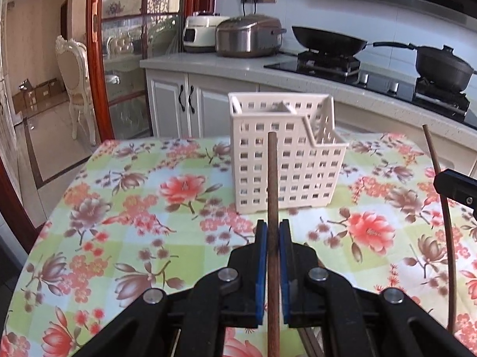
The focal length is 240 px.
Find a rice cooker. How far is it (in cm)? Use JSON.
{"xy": [199, 33], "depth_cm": 113.1}
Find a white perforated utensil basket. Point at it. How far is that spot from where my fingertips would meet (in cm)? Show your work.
Where the fingertips would meet: at (273, 231), depth ≈ 13.1 cm
White perforated utensil basket: at (310, 150), depth ≈ 29.3 cm
Ahead = object depth - fingertip depth = 29.3 - 13.1 = 16.2 cm
Right of the fingertips ≈ 4.5 cm
Down from the fingertips ≈ -5.7 cm
Distance = sqrt(ahead^2 + right^2 + down^2) = sqrt(16.2^2 + 4.5^2 + (-5.7)^2) = 17.8 cm
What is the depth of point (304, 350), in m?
0.181
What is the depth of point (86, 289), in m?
0.192
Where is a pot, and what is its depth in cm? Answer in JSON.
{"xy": [441, 67], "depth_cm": 61.0}
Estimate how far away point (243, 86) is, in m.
0.835
